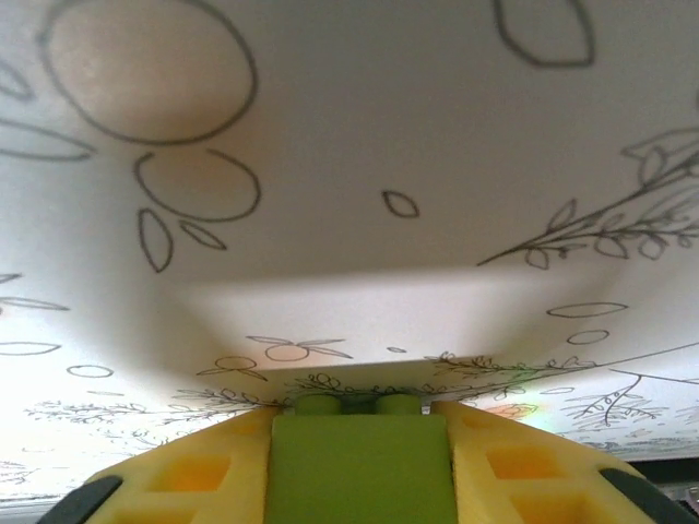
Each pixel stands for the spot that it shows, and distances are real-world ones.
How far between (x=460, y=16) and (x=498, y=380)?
0.239ft

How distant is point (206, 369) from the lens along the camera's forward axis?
0.226 feet

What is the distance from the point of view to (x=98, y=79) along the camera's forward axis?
1.04 inches

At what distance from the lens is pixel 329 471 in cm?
7.1

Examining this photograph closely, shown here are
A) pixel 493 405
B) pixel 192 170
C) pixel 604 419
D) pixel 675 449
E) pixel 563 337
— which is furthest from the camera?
pixel 675 449

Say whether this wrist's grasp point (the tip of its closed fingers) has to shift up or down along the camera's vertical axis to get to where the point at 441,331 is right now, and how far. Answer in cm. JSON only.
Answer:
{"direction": "up", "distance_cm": 2.6}

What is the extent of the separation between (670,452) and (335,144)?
0.230m

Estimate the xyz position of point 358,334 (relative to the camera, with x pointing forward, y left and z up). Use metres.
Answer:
(0.061, -0.001, -0.010)

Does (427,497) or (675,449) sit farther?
(675,449)

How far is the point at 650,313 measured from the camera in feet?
0.201

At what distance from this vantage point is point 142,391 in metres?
0.076

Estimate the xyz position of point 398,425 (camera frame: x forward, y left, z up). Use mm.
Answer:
(74, -8, -29)

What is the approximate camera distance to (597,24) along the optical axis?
0.025 m

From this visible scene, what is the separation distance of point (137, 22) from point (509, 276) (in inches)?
1.69

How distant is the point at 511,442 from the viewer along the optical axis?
71 mm

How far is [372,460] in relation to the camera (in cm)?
7.2

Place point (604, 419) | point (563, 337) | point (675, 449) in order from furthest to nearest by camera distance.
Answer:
point (675, 449), point (604, 419), point (563, 337)

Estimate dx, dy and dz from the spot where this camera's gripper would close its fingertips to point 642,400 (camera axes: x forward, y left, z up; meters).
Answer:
(0.012, -0.071, 0.001)

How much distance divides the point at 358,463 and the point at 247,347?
2.8cm

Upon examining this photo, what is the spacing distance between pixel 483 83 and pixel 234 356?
52mm

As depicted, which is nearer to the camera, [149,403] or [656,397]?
[149,403]

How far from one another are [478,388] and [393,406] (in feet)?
0.061

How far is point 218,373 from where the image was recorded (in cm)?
7.1

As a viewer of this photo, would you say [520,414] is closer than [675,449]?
Yes

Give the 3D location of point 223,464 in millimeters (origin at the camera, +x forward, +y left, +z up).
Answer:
(69, 21, -33)

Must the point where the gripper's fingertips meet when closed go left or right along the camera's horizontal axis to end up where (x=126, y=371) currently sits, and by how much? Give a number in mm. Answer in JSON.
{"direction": "left", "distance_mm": 37}

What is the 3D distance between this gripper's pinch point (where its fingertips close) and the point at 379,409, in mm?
13
